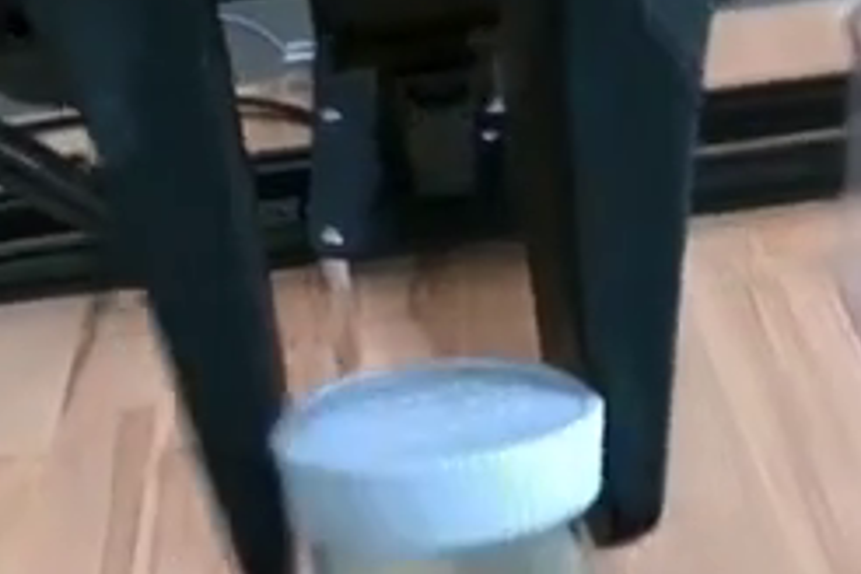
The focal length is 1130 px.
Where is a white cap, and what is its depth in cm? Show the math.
Location: (439, 456)
Edge pixels: (286, 483), (601, 430)
Span in the image = sqrt((601 - 286)**2 + (483 - 430)**2) = 319 px
True span ~ 2.6 cm
Depth = focal length * true span / span in the image = 1130 * 2.6 / 319 = 9.2 cm
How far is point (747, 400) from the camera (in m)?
0.426
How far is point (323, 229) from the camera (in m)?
0.505
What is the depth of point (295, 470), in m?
0.096
